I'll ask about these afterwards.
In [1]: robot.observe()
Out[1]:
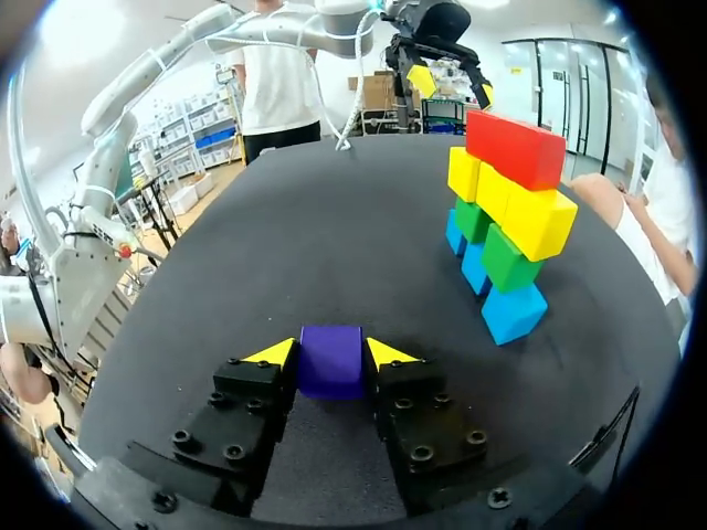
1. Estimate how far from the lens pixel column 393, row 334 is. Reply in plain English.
Close to 13.5 cm.
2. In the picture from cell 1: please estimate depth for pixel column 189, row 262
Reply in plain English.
Somewhere near 22.7 cm.
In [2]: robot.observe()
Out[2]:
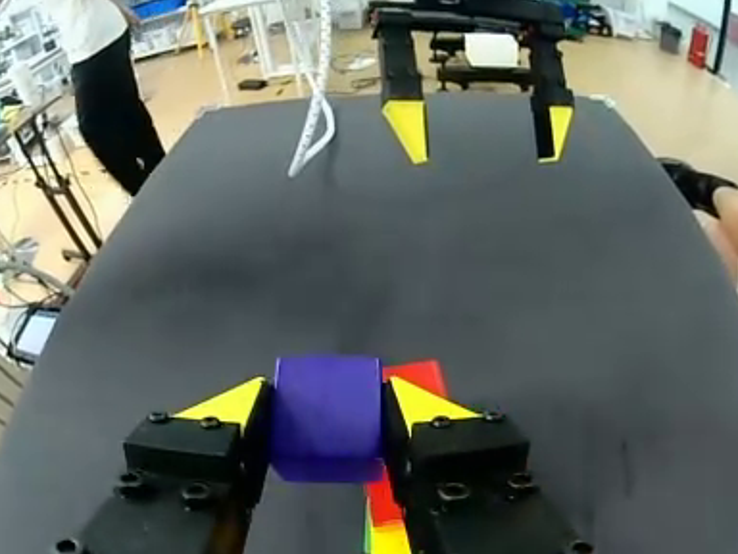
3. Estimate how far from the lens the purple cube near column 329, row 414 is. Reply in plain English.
The camera is 9.9 cm from the purple cube near column 329, row 414.
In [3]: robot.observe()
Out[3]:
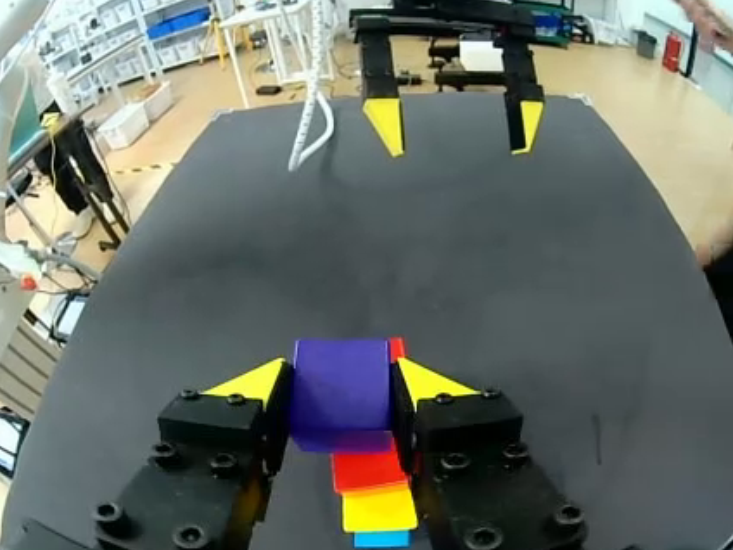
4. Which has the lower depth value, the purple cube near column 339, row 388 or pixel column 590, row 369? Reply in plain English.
Closer: the purple cube near column 339, row 388
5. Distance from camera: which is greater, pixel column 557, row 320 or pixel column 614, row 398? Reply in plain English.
My answer is pixel column 557, row 320.
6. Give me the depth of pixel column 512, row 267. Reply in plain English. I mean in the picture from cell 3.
About 31.1 cm.
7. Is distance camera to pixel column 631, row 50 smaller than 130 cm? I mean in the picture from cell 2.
no
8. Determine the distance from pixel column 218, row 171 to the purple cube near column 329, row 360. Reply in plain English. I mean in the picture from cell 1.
They're about 454.9 cm apart.
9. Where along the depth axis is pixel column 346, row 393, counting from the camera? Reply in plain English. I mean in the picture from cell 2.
Close to 10.3 cm.
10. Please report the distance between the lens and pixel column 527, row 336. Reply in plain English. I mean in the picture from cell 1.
11.0 cm.
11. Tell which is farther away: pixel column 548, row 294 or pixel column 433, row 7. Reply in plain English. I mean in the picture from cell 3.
I think pixel column 548, row 294.
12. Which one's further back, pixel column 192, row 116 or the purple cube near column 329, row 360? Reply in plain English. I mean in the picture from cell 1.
Farther: pixel column 192, row 116
